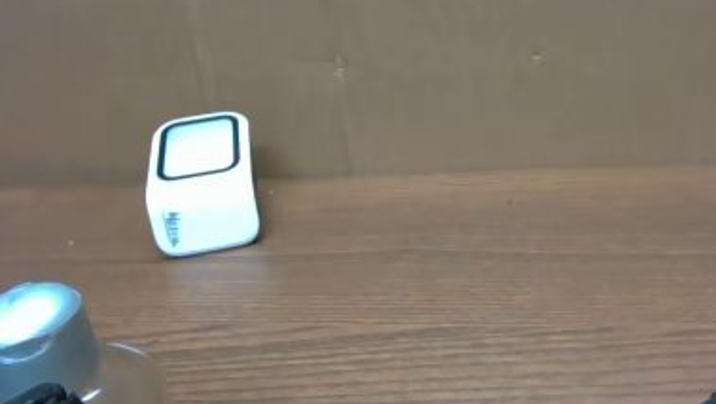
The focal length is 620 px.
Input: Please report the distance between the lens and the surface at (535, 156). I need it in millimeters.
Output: 609
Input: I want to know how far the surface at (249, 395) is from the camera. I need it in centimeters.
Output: 38
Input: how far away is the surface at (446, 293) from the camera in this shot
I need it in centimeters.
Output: 44
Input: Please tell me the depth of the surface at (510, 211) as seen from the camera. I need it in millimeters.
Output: 540
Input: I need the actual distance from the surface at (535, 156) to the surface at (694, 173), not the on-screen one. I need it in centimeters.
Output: 15
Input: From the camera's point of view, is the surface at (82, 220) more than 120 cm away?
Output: No
